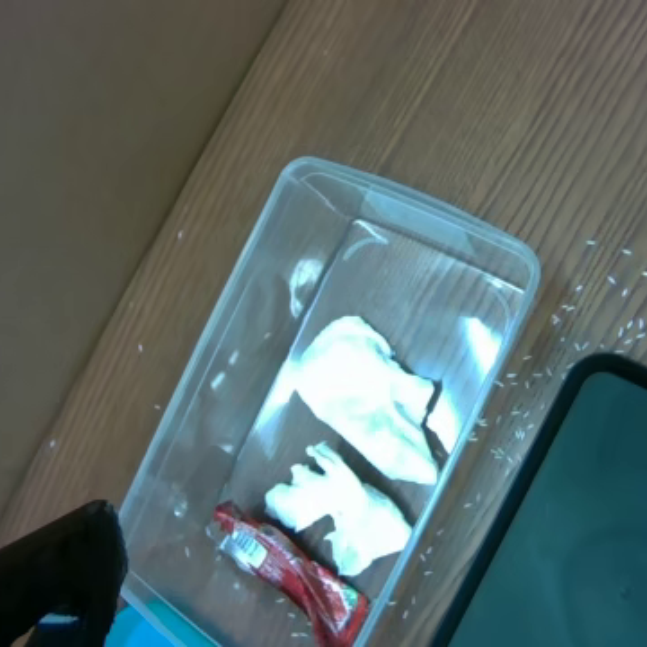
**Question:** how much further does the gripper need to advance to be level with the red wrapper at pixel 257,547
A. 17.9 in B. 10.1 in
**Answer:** B. 10.1 in

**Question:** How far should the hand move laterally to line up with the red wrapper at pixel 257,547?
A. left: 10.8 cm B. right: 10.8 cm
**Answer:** A. left: 10.8 cm

